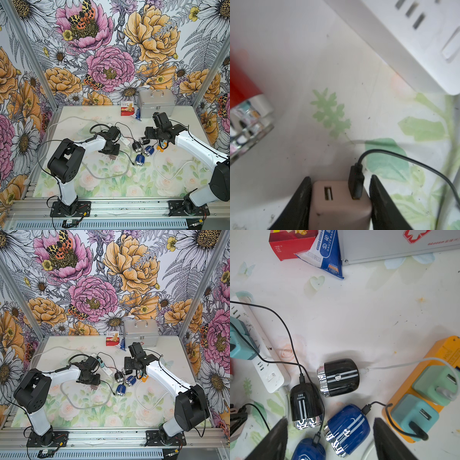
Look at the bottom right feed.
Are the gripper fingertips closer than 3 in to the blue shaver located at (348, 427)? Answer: no
